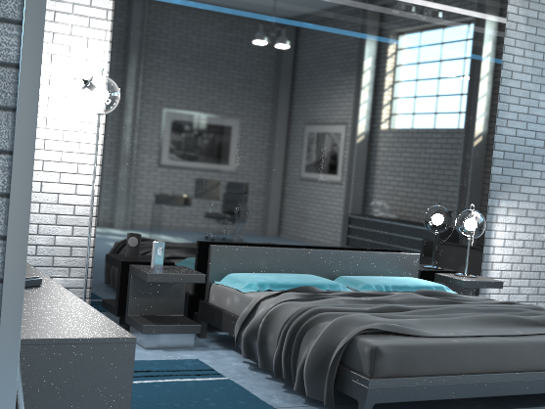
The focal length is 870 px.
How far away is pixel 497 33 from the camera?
290 inches

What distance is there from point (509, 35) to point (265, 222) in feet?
9.57

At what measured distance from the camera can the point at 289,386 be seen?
502 centimetres

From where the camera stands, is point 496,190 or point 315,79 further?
point 496,190

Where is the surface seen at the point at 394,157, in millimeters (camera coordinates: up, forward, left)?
(386, 7009, -994)

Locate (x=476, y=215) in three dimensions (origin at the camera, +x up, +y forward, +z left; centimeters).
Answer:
(-9, 702, -167)

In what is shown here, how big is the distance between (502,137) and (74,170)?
150 inches

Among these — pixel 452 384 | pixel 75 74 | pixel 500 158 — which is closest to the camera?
pixel 452 384

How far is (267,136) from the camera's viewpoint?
6.49m

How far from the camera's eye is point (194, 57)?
619 cm

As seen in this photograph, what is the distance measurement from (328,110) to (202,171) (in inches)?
44.9

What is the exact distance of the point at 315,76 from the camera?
6631 mm

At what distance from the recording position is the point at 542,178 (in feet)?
26.0

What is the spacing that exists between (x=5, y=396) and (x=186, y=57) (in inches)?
192

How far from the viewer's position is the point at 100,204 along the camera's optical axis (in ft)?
19.6

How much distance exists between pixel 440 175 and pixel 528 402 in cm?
259

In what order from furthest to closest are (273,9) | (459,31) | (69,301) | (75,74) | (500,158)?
(500,158)
(459,31)
(273,9)
(75,74)
(69,301)

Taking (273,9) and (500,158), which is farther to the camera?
(500,158)

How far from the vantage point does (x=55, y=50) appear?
19.4 ft

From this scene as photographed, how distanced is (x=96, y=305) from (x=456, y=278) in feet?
9.26

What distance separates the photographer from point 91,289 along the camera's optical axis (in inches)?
236

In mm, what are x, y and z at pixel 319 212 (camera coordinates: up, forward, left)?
(-65, 6740, -367)
